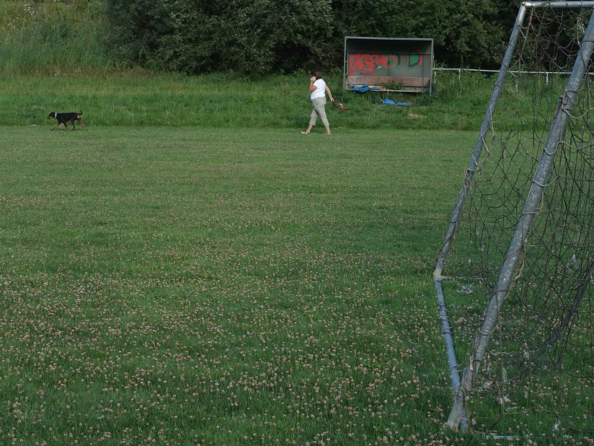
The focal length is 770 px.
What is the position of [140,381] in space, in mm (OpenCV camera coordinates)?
(-932, 944, 4595)

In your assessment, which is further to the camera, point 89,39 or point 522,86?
point 89,39

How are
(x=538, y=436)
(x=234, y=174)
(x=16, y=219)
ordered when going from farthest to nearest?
(x=234, y=174), (x=16, y=219), (x=538, y=436)

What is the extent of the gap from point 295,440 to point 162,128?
21.4 meters

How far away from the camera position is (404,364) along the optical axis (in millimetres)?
4920

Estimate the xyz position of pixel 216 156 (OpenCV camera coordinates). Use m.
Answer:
(-1.76, -1.45, 16.79)

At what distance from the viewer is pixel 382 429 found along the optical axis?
400 centimetres

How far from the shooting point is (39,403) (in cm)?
429

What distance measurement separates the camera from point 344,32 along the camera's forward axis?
1428 inches

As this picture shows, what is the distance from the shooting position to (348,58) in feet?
101

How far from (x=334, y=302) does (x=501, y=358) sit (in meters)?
1.97

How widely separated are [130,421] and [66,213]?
6490mm

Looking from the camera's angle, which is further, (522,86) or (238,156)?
(238,156)

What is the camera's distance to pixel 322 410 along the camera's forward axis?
425 centimetres

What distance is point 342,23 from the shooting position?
119 feet

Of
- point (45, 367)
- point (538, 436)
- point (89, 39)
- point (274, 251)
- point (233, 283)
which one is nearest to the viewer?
point (538, 436)

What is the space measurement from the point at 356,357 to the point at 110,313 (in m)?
2.05

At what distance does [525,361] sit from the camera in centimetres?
474

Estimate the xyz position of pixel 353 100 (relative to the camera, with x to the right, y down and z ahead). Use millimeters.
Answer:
(2108, -4550, 28453)

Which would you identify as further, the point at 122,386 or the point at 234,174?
the point at 234,174

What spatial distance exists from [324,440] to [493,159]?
11368 mm

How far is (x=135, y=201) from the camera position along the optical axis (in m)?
11.1

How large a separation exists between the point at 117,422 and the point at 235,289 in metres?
2.65
